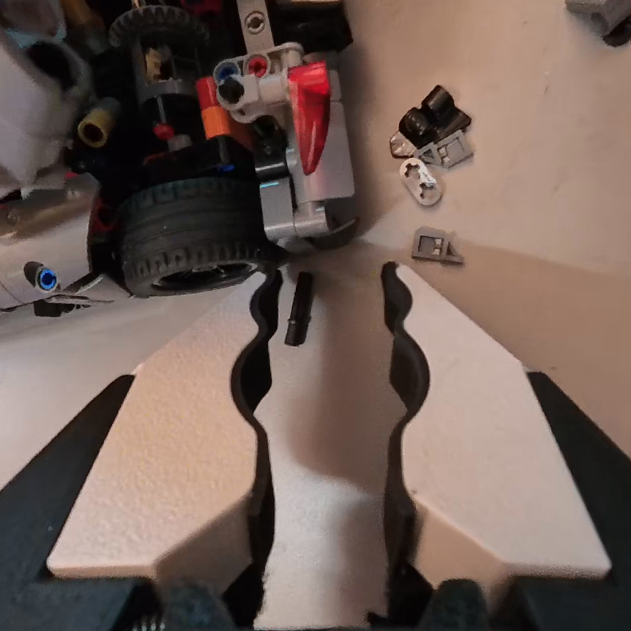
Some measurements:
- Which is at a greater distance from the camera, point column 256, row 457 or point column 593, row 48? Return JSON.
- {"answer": "point column 593, row 48"}
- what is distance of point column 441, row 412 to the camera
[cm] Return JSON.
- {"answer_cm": 8.4}
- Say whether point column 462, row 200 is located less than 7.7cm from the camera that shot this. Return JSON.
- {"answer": false}
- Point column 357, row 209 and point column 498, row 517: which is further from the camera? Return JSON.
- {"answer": "point column 357, row 209"}
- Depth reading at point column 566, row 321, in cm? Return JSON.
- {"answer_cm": 13.9}
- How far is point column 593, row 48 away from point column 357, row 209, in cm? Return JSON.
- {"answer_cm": 7.8}
